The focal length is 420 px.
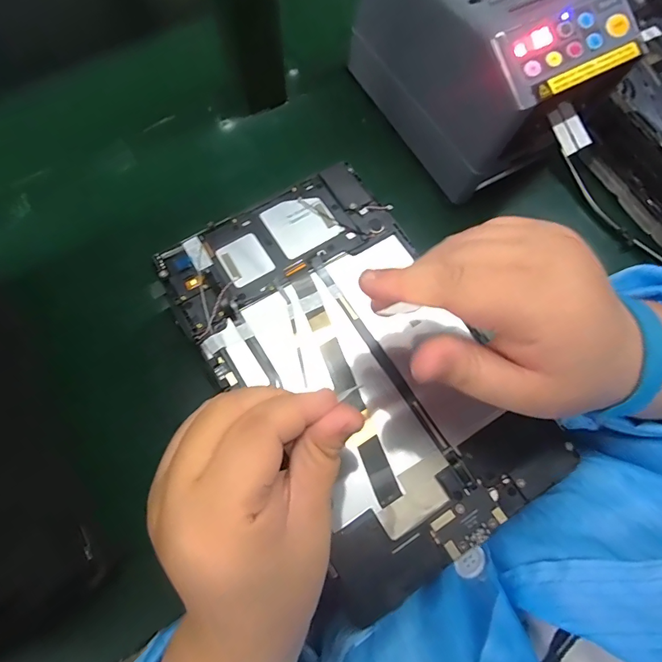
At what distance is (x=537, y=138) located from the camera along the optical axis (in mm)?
298

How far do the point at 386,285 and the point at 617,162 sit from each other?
13.06 inches

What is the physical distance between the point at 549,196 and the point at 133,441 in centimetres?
39.6

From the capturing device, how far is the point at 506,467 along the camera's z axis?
227mm

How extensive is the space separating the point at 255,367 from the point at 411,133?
0.257 meters

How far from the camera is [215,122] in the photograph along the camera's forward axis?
394 millimetres

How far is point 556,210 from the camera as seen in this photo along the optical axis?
0.380 m

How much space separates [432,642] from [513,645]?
3.6 centimetres

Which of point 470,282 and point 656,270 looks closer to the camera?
point 470,282

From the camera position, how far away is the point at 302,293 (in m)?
0.259

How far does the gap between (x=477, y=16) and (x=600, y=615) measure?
326 mm

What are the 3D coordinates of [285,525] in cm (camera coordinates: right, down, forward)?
(-1.6, 7.0, 15.0)

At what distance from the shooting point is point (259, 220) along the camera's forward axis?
27.4cm

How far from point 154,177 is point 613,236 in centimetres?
40.9

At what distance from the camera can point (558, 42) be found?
26.1cm

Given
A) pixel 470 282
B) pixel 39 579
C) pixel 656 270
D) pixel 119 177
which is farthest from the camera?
pixel 119 177

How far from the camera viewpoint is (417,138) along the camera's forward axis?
0.363 meters

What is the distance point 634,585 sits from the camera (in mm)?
171

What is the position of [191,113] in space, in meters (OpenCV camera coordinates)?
(-0.132, -0.206, 0.398)

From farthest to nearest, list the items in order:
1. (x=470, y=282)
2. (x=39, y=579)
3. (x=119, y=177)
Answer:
(x=119, y=177), (x=39, y=579), (x=470, y=282)

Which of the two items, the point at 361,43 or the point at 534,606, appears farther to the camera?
the point at 361,43

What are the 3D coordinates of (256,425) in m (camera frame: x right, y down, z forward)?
(-0.027, 0.034, 0.151)
